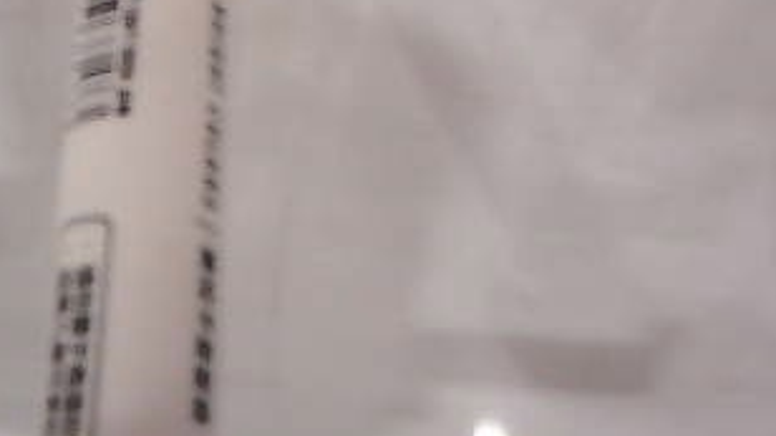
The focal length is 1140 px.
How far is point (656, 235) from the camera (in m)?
0.19
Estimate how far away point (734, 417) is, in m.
0.22
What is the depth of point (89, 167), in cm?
9.6
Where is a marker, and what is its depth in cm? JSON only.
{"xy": [139, 177], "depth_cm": 9.4}
